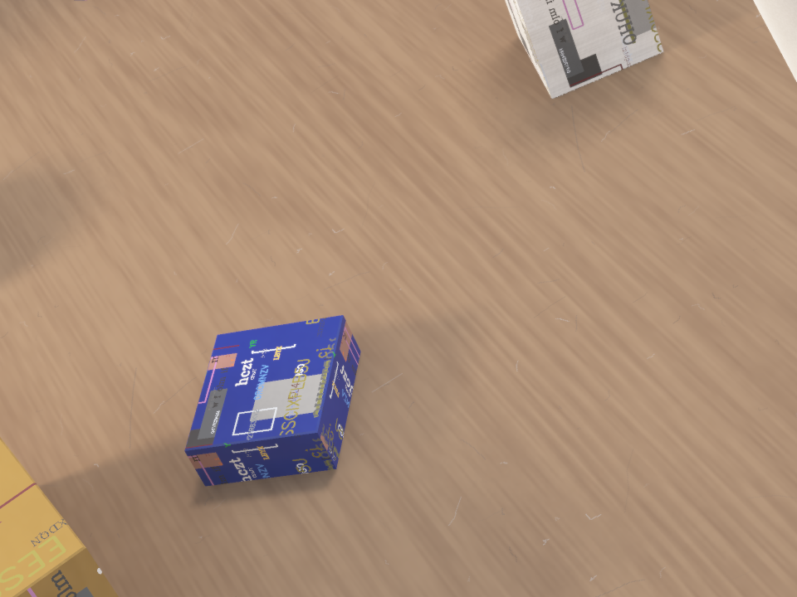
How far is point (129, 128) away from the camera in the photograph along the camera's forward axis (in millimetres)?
1248

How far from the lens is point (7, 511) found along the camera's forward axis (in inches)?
34.66

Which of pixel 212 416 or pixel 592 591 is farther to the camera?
pixel 212 416

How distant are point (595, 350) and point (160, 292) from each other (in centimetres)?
27.1

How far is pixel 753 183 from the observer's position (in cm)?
101.6

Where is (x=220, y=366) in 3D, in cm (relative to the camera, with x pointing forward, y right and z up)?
(100.6, -8.8, -3.4)

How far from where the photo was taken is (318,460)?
962mm

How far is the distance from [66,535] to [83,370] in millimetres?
240

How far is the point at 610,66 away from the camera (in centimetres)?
111.9

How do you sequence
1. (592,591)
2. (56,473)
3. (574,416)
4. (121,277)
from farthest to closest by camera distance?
(121,277)
(56,473)
(574,416)
(592,591)

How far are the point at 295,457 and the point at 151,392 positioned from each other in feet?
0.406

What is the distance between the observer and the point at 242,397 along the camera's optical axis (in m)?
0.983

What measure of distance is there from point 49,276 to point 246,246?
0.125m

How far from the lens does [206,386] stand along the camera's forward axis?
3.276 ft

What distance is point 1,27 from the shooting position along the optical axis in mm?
1398

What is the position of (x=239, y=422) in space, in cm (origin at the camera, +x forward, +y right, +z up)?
(97.1, -7.6, -5.9)

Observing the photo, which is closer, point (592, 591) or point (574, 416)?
point (592, 591)

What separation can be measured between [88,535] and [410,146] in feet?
0.967

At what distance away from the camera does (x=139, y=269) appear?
3.729ft

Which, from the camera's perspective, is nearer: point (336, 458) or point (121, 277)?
point (336, 458)

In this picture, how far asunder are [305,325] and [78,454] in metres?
0.138

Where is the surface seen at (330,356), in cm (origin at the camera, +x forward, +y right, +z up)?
(98.4, -3.3, -2.8)

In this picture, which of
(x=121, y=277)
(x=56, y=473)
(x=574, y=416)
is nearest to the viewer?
(x=574, y=416)
